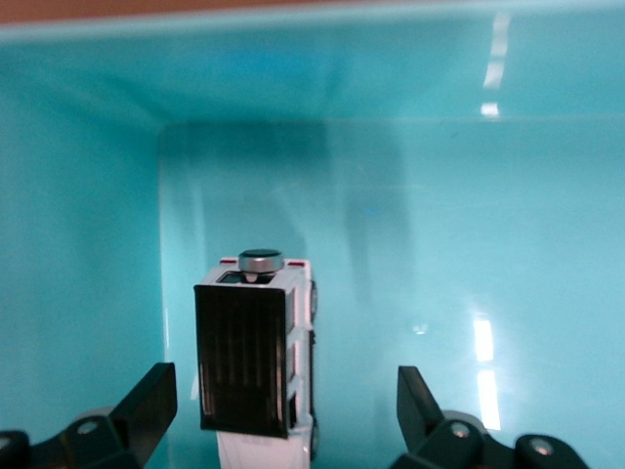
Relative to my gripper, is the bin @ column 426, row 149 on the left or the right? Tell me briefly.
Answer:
I'd say right.
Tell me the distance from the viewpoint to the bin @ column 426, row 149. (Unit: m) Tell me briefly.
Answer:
The bin @ column 426, row 149 sits about 0.181 meters away.
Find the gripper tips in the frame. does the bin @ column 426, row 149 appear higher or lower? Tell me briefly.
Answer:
The bin @ column 426, row 149 is higher in the frame.
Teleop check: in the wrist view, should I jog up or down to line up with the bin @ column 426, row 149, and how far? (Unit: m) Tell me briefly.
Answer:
The bin @ column 426, row 149 is 0.099 meters up.
